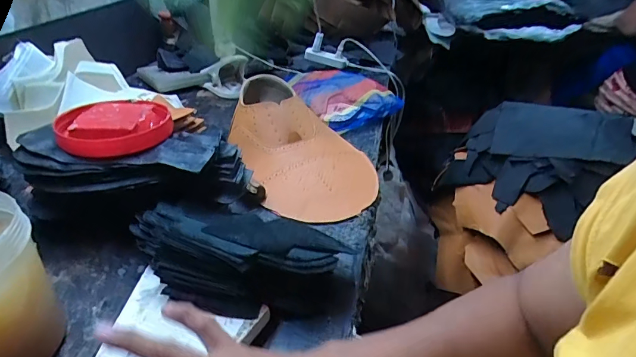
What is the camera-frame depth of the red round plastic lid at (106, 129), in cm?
46.2
